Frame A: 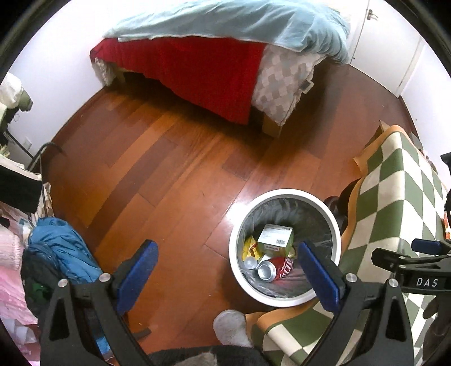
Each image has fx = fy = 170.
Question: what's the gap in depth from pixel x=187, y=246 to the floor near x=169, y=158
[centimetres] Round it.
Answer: Around 15 cm, I think.

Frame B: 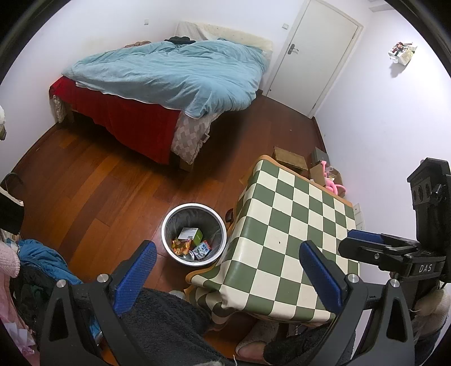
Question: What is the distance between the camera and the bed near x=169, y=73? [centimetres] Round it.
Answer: 64 cm or so.

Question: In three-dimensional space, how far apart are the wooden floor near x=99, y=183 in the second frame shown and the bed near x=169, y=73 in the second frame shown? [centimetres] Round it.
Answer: ~75 cm

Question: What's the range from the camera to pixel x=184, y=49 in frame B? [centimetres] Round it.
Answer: 127 cm or so.

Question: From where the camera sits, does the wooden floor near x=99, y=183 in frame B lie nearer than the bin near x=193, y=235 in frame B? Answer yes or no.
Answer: no

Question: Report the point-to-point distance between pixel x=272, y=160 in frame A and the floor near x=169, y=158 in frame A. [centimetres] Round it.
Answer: My estimate is 44 cm.

